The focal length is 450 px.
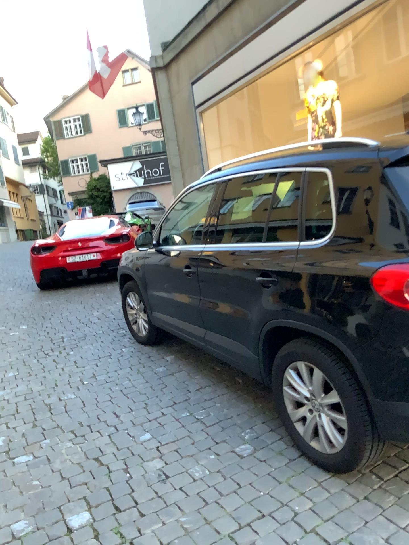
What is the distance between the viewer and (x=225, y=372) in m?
3.67

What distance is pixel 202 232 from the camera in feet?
10.2

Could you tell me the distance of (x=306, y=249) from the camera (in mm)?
2254

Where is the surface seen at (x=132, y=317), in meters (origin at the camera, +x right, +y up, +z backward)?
(-0.72, -0.51, -4.52)

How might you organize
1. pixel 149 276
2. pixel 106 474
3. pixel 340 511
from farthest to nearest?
1. pixel 149 276
2. pixel 106 474
3. pixel 340 511

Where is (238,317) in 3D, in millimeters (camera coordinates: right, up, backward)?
(213, -308, -2738)

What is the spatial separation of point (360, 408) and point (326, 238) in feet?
2.59

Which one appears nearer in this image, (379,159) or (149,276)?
(379,159)

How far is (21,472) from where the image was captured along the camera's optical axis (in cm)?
250

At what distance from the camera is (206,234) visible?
307cm

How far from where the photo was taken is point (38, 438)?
2.88 meters

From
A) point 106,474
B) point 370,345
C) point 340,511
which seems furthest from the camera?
point 106,474

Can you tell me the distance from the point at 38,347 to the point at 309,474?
11.2 ft

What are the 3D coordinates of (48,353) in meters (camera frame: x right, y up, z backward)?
(-1.56, -0.88, -4.57)

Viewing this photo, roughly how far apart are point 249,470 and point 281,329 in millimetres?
771

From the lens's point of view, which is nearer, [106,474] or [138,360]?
[106,474]

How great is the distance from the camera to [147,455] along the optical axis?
2574 mm

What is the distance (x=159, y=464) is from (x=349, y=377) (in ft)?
3.83

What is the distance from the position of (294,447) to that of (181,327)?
4.54ft

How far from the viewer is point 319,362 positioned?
2145 mm

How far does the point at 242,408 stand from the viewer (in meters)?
3.04

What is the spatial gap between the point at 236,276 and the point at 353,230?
837 mm

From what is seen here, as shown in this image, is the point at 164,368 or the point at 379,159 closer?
the point at 379,159
